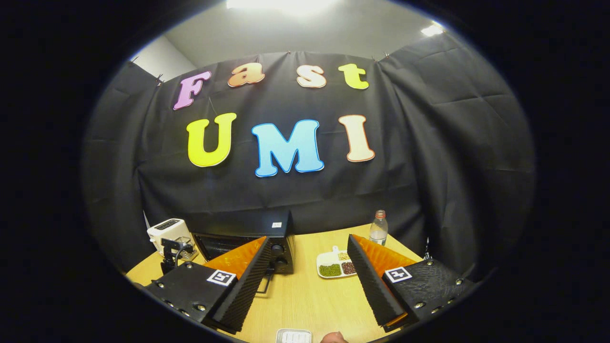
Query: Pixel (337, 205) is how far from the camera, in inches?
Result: around 28.7in
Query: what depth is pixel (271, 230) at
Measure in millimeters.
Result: around 408mm
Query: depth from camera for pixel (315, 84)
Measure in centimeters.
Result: around 73.4cm
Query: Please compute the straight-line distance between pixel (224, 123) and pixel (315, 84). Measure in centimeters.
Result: around 55.8cm
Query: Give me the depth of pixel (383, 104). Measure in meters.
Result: around 0.761m
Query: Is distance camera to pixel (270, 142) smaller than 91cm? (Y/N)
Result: Y
